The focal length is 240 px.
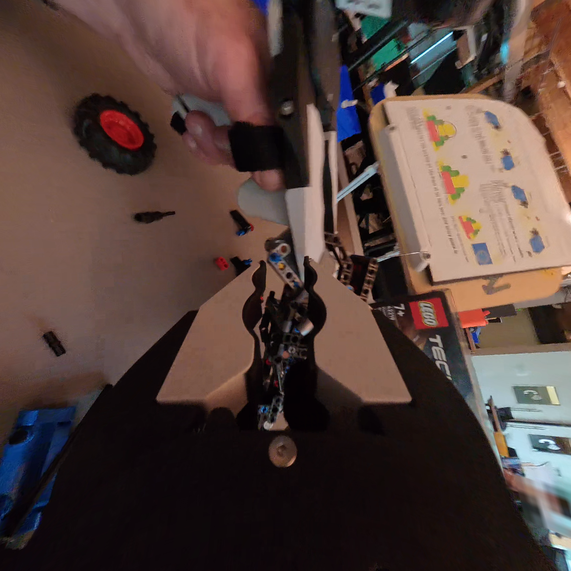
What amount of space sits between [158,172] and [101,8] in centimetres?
11.6

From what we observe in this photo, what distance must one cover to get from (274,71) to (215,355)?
13.1 cm

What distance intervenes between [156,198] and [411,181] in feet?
1.066

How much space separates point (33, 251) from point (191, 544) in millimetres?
197

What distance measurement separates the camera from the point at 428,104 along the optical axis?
0.368 m

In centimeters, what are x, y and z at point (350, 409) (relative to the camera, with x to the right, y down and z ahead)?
(1.6, 3.2, 6.1)

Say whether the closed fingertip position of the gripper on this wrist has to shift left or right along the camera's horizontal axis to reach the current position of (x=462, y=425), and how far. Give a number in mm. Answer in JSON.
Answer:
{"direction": "right", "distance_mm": 42}

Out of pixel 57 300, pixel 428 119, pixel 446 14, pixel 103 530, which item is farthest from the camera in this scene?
pixel 428 119

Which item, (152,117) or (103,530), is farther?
(152,117)

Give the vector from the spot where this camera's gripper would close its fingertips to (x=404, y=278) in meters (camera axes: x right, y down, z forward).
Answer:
(0.709, -0.025, 1.274)

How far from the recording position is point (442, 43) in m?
3.962

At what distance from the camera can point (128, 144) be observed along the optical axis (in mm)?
198

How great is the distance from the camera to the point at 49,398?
14.3 cm

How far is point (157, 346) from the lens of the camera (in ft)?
0.254

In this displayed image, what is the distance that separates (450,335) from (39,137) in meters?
0.379

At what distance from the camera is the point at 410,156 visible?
34.6cm

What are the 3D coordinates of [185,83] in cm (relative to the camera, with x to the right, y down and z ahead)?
(-6.0, -12.2, 14.4)

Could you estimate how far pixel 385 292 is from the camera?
1.483 metres

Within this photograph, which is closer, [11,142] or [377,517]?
[377,517]

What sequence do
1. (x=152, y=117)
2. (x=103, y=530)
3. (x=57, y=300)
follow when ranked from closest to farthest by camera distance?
(x=103, y=530)
(x=57, y=300)
(x=152, y=117)

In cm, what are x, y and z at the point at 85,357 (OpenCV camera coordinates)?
(-13.4, 4.8, 16.1)

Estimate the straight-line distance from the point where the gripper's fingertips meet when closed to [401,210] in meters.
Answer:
0.256

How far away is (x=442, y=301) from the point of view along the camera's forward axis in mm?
243

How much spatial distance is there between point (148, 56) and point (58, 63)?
118 millimetres

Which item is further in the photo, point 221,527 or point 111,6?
point 111,6

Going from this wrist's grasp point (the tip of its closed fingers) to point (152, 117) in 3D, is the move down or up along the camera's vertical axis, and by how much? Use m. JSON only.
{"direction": "up", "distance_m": 0.157}

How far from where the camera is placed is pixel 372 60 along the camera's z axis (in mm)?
2035
